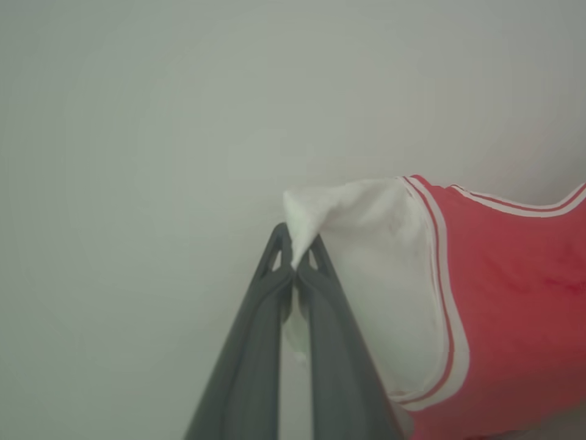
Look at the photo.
Report the depth value at pixel 430,100. Give it in inches. Reply in plain English. The camera is 9.6 inches from pixel 430,100.
What is the distance between the camera and pixel 184,102 in inches? Reply in plain English. Somewhere near 8.8 inches.
Report the depth value at pixel 9,205. Give it in inches. Reply in plain English. 9.4 inches.
